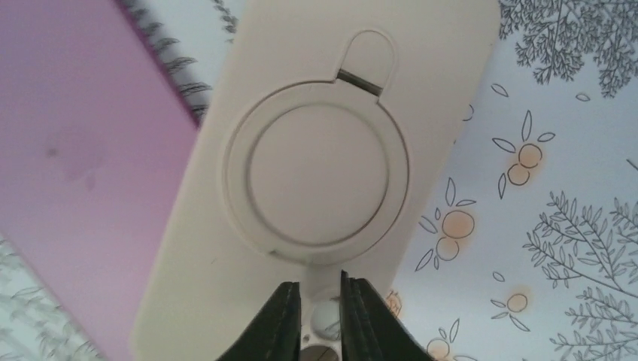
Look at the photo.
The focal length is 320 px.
### Does reaching the pink phone-shaped slab near (98, 128) mean moving the hand left or right? Reply in plain English.
It's left for the pink phone-shaped slab near (98, 128).

### How much does the wrist need to advance for the fingertips to be even with the beige case near (348, 82)? Reply in plain English.
2.8 centimetres in the pointing direction.

### Gripper needs to face the beige case near (348, 82). What's the shift across and up/down? Reply in plain English.
Shift 0.6 centimetres to the right and 5.7 centimetres up.

